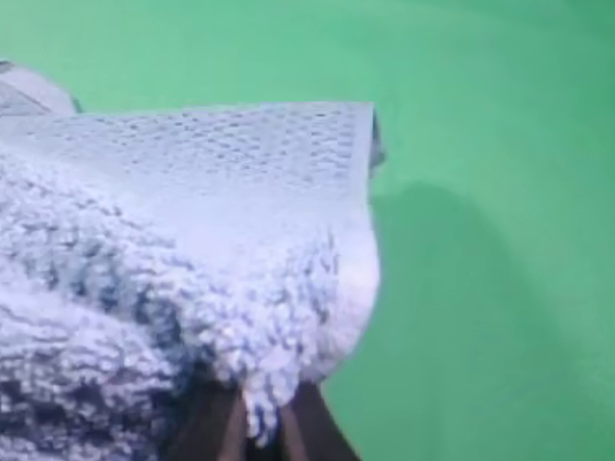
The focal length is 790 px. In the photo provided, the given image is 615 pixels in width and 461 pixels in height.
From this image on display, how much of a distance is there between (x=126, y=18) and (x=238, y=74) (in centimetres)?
6.9

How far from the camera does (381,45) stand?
44.4 centimetres

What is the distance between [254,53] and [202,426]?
35.4cm

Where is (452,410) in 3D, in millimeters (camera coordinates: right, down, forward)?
(68, 85, 384)

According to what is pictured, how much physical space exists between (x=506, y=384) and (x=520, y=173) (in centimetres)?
11.2

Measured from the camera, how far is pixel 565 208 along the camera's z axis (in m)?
0.426

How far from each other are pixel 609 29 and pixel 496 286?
17.3cm

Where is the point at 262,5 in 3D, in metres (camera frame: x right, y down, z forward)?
(-0.025, -0.126, 0.442)

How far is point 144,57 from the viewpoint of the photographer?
0.422m

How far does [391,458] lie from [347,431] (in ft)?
0.076

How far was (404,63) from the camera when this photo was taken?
442 mm

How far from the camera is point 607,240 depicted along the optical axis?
424mm

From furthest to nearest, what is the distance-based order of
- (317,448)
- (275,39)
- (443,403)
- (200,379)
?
(275,39) → (443,403) → (200,379) → (317,448)

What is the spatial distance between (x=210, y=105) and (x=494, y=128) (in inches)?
6.05

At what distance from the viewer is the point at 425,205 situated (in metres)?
0.416

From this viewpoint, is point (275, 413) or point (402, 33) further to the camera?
point (402, 33)

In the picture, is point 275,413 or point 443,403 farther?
point 443,403

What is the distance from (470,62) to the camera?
44.8cm

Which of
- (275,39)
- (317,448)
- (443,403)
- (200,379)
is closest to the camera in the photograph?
(317,448)

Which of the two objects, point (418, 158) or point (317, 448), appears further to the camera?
point (418, 158)

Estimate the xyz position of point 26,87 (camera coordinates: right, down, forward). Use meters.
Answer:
(-0.144, -0.073, 0.400)

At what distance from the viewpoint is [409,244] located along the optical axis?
40.8 centimetres

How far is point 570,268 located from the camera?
41.6 centimetres
